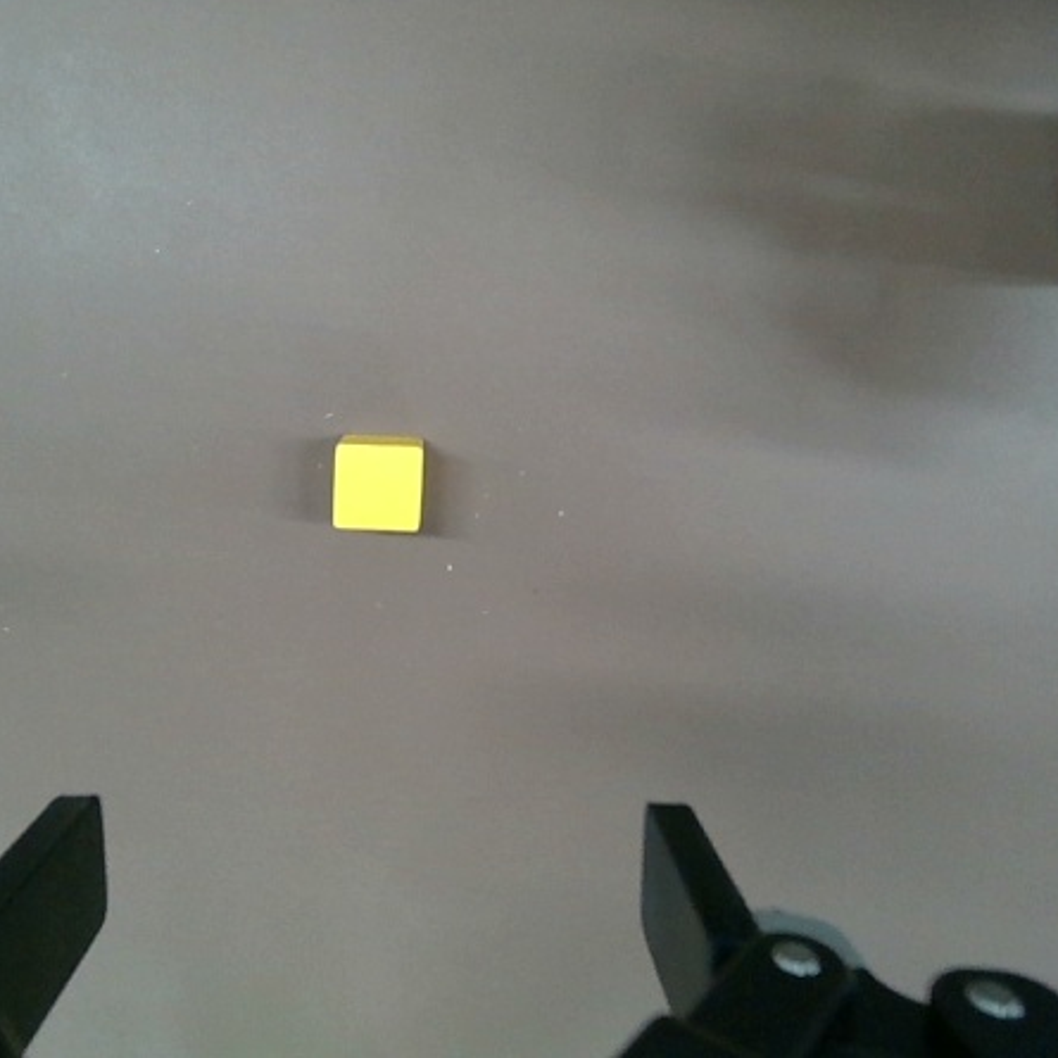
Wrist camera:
width of the yellow block?
Probably around 2.0 inches.
